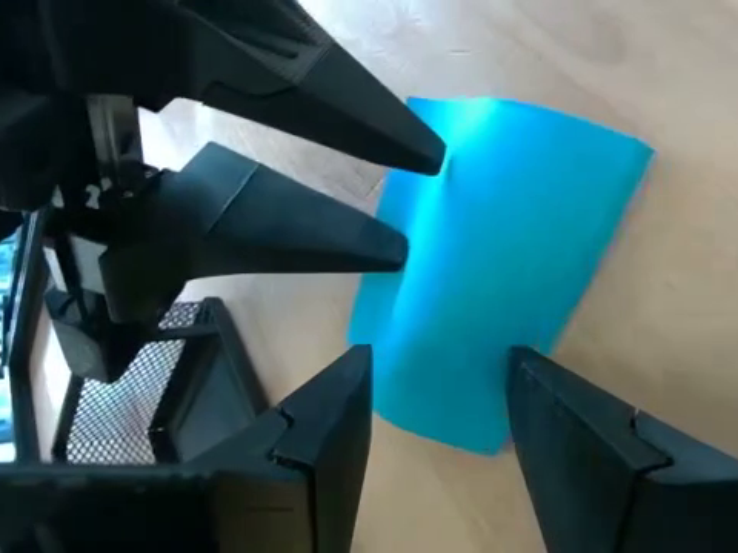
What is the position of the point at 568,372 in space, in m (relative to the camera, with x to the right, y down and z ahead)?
(0.035, 0.017, 0.085)

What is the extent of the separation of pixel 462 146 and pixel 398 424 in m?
0.069

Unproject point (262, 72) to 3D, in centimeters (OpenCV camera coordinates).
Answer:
(-2.2, -4.2, 10.4)

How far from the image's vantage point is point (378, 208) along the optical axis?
145 mm

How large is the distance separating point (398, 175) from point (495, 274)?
0.043m

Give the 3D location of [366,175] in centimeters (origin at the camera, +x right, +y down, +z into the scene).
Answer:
(-0.1, -3.2, 15.7)

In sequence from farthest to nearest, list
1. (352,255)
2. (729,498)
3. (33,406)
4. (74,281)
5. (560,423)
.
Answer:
(33,406), (74,281), (352,255), (560,423), (729,498)

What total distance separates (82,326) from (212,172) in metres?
0.069

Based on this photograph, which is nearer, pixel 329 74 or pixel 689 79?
pixel 689 79

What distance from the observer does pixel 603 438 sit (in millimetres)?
62

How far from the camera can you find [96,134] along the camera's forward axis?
0.434 ft

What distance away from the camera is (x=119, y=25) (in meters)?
0.103

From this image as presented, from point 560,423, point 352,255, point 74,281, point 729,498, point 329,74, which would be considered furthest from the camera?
point 74,281

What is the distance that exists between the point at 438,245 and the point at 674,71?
0.057 m

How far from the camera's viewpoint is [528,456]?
87 millimetres

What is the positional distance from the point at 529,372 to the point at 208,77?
88 mm

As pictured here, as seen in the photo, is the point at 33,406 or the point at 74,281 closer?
the point at 74,281

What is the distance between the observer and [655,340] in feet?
0.294

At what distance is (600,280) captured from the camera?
3.86 inches

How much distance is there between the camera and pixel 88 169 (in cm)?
13.4

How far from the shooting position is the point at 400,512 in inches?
5.51

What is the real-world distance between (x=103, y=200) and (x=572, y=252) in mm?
116

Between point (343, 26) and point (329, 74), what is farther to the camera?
point (343, 26)
